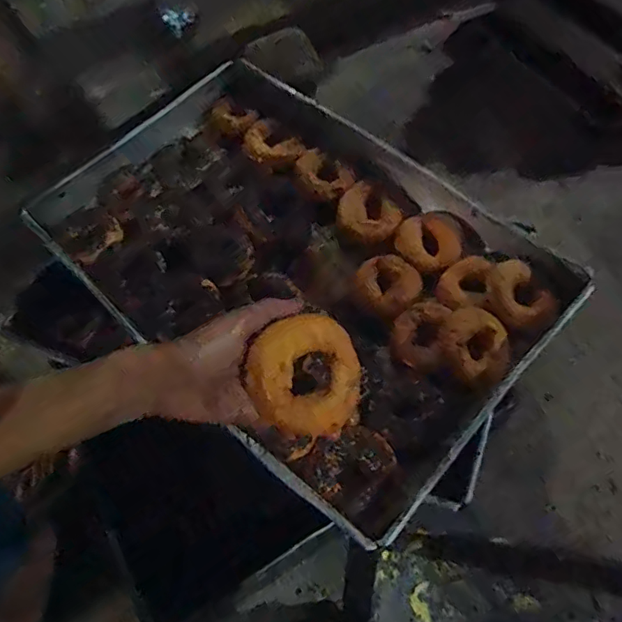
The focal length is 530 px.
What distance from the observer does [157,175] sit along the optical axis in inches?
30.58

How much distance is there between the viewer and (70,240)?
72.8 centimetres

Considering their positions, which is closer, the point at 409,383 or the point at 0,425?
the point at 0,425

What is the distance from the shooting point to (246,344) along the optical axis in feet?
1.299

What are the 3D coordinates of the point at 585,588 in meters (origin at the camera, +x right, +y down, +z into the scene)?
(0.341, 0.344, 0.657)

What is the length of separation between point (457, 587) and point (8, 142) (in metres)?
1.112

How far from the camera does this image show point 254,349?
1.283 ft

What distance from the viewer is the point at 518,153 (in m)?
1.101

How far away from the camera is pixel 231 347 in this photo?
38.9 centimetres

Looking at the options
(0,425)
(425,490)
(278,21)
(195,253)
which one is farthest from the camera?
(278,21)

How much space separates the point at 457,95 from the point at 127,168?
0.725 meters

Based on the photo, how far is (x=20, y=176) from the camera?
105.6 centimetres

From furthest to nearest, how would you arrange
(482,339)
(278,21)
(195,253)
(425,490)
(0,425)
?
(278,21)
(195,253)
(482,339)
(425,490)
(0,425)

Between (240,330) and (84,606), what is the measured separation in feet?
1.600

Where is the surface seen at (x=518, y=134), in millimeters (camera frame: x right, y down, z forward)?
(443, -377, 1129)

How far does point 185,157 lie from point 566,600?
78.5 centimetres

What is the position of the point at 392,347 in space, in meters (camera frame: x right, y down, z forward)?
(0.099, 0.045, 0.643)

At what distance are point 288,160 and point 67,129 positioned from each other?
57.1 centimetres

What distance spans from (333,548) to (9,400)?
0.474 meters

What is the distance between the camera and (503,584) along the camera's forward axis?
664 mm

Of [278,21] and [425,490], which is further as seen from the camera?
[278,21]

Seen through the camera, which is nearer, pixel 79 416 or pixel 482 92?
pixel 79 416

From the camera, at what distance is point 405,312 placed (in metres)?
0.650
